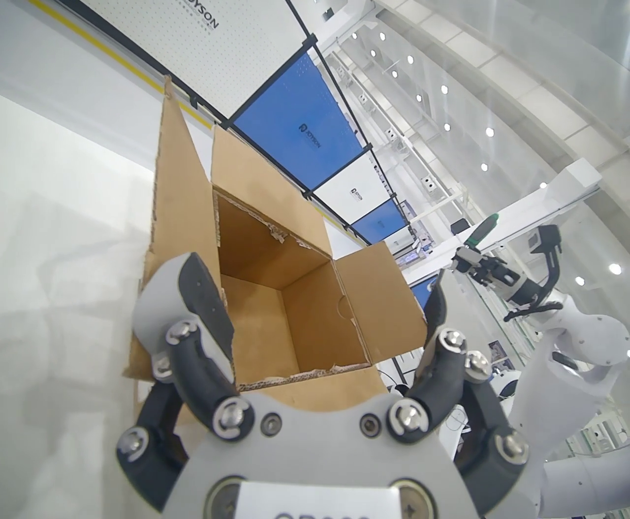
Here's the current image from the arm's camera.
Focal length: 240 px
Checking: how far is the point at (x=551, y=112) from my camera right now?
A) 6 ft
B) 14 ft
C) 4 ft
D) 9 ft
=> B
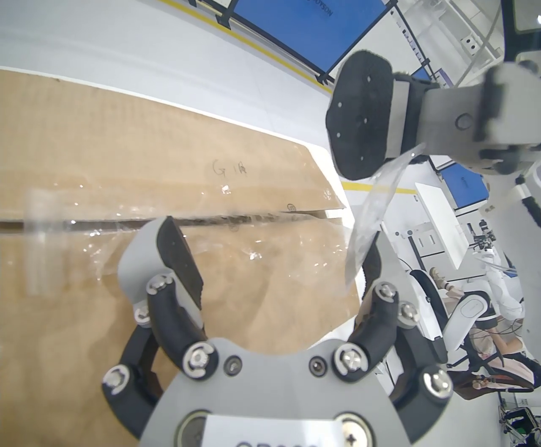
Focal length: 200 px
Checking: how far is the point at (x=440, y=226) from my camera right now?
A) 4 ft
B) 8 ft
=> A
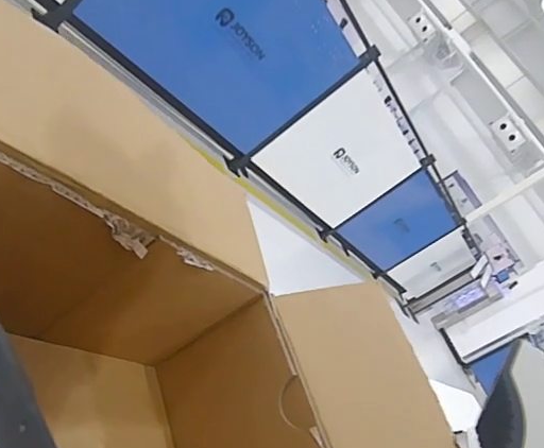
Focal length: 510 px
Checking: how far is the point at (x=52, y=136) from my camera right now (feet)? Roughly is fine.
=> 1 ft
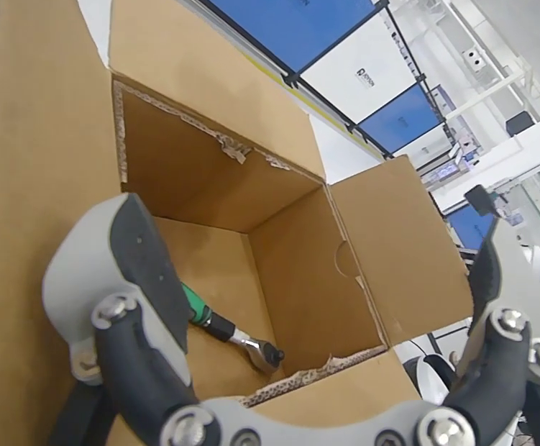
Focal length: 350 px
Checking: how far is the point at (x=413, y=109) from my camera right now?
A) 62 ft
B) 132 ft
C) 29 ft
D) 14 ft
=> D
